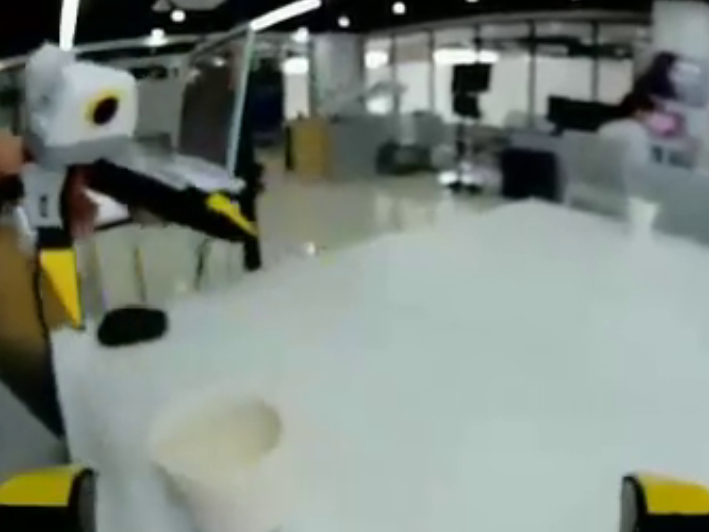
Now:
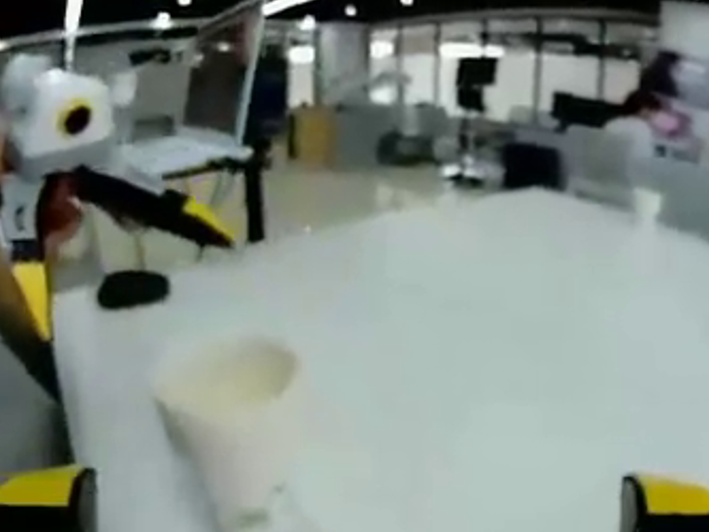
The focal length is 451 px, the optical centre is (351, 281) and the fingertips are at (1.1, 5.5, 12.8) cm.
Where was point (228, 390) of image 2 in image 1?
[222, 447]
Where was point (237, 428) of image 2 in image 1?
[231, 487]
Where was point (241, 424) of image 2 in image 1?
[235, 482]
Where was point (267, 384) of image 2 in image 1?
[258, 440]
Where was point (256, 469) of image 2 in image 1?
[252, 520]
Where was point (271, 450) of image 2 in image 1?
[266, 502]
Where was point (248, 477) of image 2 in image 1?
[244, 527]
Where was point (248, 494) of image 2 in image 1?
out of view
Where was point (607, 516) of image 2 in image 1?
[607, 516]
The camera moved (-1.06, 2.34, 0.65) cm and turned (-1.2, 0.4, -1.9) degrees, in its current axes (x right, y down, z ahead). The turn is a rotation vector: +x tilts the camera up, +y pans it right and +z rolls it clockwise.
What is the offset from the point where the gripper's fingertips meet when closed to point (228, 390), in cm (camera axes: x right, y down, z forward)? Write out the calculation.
Same point in image 1: (222, 447)
Lens distortion: too large to triangulate
Estimated depth ≈ 23.5 cm
Right of the camera ≈ -6.7 cm
Down from the camera ≈ 6.0 cm
Offset = (right, down, depth) - fingertips = (-6.7, 6.0, 23.5) - (1.1, 5.5, 12.8) = (-7.8, 0.5, 10.7) cm
Would the fingertips close on that exact spot? no
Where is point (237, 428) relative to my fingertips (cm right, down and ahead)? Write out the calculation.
Same point in image 1: (231, 487)
Lens distortion: too large to triangulate
Estimated depth ≈ 19.3 cm
Right of the camera ≈ -5.2 cm
Down from the camera ≈ 6.7 cm
Offset = (right, down, depth) - fingertips = (-5.2, 6.7, 19.3) - (1.1, 5.5, 12.8) = (-6.3, 1.2, 6.5) cm
Would the fingertips close on that exact spot? no
